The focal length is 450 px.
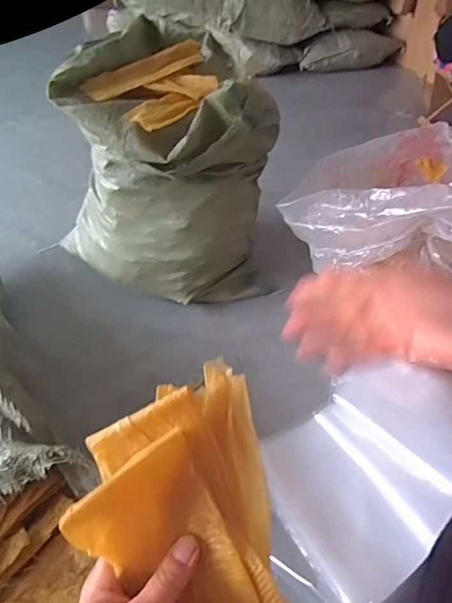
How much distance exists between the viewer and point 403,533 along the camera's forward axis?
2.300 ft

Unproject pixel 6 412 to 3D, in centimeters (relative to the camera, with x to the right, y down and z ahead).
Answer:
(-31.0, 15.6, 63.7)

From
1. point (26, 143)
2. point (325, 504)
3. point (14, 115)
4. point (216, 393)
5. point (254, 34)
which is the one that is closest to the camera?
point (216, 393)

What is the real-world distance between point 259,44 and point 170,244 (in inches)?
72.00

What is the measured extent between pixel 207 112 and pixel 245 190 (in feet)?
0.782

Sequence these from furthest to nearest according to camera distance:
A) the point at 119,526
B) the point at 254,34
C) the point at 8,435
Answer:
the point at 254,34 → the point at 8,435 → the point at 119,526

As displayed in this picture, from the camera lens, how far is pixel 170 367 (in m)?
0.977

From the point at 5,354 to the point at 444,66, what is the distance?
188.1 centimetres

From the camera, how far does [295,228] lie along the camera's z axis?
3.045 feet

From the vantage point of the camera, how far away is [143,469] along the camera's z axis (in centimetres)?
28.6

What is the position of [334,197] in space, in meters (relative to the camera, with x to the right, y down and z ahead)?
(0.210, -0.200, 0.872)

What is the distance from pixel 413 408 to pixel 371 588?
0.299 meters

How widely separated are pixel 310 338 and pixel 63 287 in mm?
947

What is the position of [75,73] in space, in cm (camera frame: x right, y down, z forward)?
(-27.6, -41.8, 83.1)

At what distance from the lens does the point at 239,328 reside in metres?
1.079

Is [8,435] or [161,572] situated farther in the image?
[8,435]

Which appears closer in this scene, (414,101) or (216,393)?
(216,393)

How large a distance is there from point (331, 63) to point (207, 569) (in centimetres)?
272.4

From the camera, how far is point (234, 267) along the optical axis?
1146 millimetres

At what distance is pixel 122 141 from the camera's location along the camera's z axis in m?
0.793

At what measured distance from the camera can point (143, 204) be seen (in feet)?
3.116

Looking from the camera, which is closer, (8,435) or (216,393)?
(216,393)

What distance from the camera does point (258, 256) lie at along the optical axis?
116.0cm
